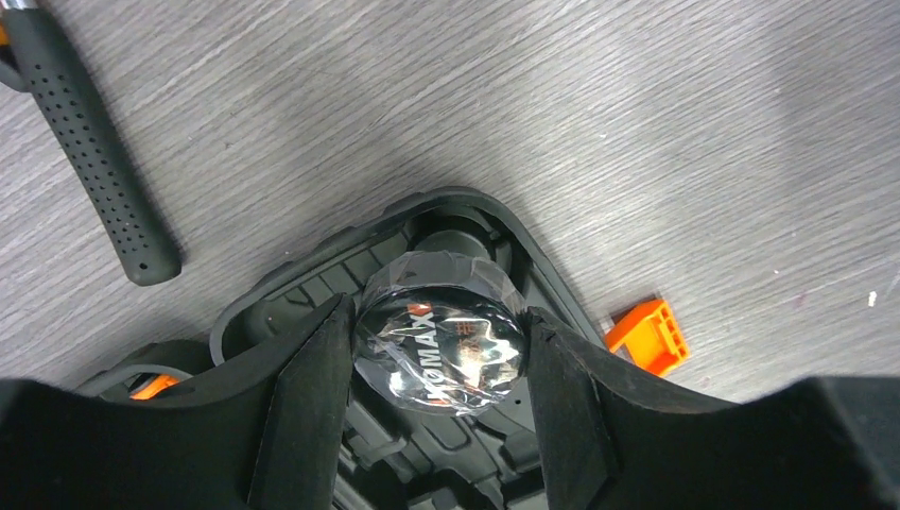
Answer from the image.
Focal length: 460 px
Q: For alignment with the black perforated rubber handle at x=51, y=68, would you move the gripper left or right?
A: left
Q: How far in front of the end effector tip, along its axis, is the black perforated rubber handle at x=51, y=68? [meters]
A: 0.074
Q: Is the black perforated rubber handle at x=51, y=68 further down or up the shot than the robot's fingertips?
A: up
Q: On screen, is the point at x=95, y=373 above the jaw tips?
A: no
